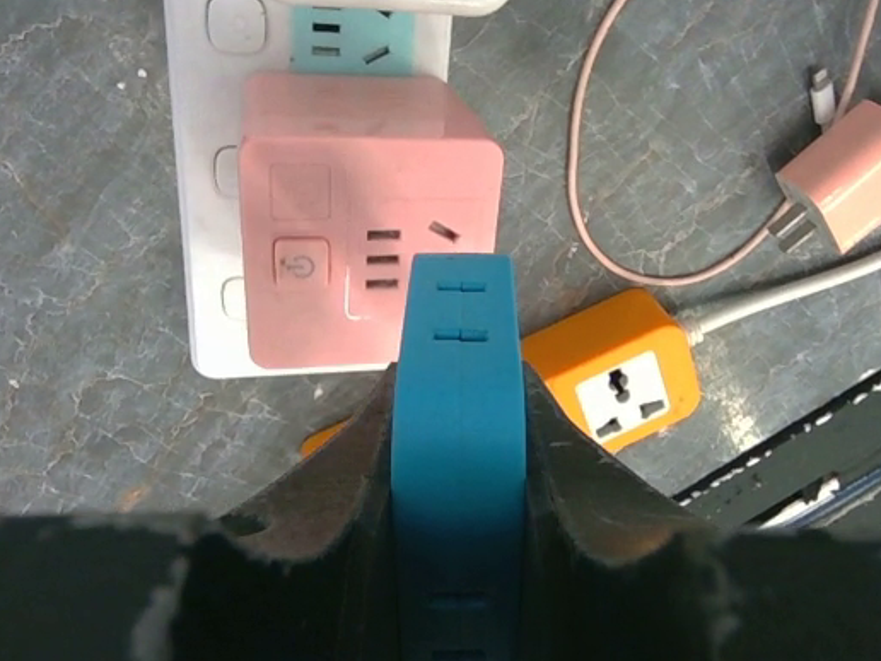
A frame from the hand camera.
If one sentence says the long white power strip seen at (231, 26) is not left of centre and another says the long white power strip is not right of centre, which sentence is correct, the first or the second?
The second.
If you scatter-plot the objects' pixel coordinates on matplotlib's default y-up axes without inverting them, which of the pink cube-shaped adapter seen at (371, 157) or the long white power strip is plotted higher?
The pink cube-shaped adapter.
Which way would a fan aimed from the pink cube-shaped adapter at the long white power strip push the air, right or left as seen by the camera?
Left.
